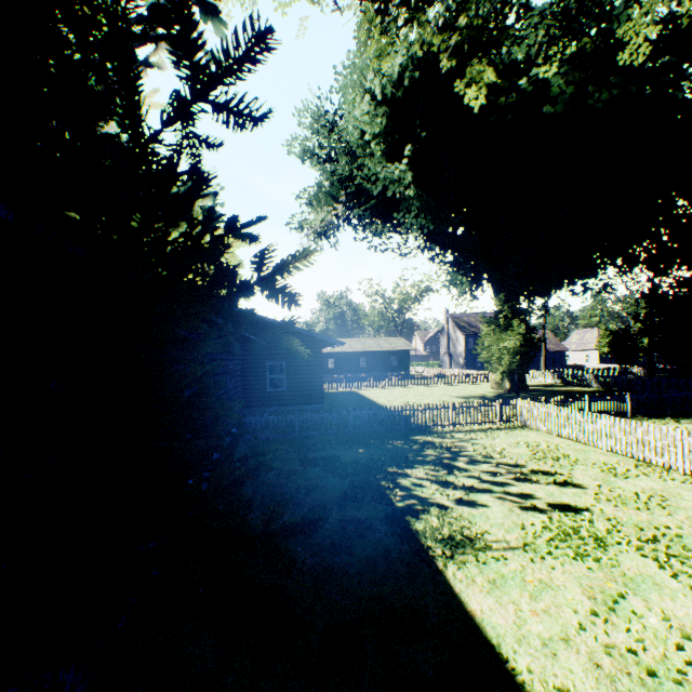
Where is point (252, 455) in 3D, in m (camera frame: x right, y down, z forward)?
(-1.18, 1.38, 4.35)

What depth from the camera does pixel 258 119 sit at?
5.03 ft

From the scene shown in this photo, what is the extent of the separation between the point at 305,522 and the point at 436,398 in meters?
27.1

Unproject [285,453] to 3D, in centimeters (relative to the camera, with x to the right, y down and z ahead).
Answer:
(-236, 423, 1359)

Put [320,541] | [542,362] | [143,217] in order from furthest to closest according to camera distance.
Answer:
[542,362] > [320,541] > [143,217]

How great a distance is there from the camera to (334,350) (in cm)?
5241

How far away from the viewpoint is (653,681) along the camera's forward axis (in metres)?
3.84

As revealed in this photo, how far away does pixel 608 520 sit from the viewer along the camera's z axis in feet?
24.6

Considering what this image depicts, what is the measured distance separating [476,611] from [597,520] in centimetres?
437

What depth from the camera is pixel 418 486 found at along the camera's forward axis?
9781mm

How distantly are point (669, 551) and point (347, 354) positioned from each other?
4774cm

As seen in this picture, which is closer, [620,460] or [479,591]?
[479,591]

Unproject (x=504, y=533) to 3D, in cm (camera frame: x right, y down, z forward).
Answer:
(324, 384, 709)

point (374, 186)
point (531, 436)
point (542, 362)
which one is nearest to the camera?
point (531, 436)

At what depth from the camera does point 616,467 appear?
10.8m

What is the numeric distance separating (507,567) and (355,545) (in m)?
2.75

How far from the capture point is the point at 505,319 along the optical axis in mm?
22453

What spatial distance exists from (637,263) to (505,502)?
145 feet

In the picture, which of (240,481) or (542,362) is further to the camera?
(542,362)

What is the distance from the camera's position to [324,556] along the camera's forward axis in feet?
21.3

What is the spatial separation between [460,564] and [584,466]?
7406 millimetres

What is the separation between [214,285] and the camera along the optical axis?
97.5 inches
